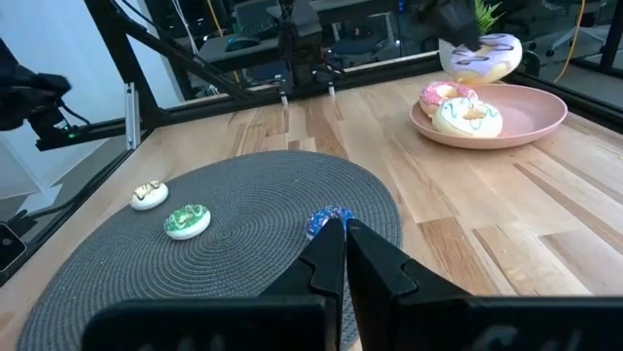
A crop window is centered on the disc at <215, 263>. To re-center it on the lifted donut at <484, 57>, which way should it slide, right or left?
Right.
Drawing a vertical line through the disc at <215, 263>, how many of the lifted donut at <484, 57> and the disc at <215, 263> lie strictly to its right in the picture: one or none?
One.
